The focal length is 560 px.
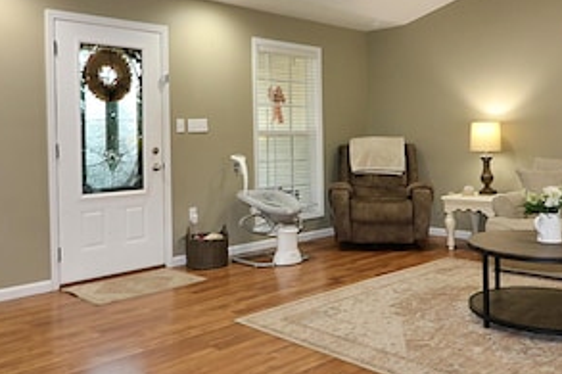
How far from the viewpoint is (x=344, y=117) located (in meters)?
6.58

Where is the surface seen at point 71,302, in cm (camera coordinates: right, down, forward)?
(-148, 80, 416)

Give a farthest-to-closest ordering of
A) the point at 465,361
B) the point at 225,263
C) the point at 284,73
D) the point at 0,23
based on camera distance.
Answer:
1. the point at 284,73
2. the point at 225,263
3. the point at 0,23
4. the point at 465,361

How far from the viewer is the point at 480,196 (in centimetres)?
536

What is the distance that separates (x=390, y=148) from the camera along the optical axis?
19.7 ft

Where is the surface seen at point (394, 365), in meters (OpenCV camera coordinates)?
(0.57, 0.88, 2.83)

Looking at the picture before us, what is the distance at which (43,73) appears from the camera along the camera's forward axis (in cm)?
433

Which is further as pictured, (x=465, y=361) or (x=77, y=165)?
(x=77, y=165)

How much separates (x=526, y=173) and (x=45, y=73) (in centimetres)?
405

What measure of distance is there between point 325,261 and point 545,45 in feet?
9.68

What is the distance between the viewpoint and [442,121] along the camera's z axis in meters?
6.09

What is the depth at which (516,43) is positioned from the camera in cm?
538

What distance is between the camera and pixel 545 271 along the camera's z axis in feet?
14.3

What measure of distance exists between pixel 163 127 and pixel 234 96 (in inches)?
33.9

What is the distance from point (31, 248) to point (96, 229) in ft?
1.68

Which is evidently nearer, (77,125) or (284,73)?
(77,125)

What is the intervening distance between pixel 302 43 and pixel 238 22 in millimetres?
851

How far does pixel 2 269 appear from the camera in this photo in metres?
4.23

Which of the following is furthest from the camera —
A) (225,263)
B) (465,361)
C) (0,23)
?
(225,263)

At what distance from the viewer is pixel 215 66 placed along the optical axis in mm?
5373

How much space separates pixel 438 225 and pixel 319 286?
7.65 feet

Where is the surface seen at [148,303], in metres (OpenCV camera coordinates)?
(-0.91, 0.80, 4.05)

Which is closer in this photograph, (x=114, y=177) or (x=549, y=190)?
(x=549, y=190)
